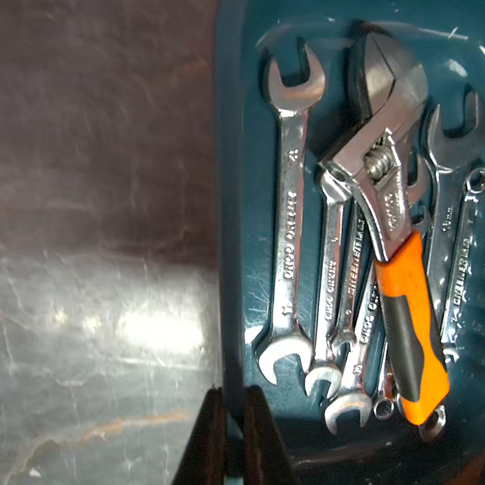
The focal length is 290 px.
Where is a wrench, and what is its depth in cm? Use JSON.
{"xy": [323, 370], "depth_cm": 15.9}
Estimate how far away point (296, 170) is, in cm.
13.3
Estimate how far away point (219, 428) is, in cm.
7.4
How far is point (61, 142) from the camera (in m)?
0.118
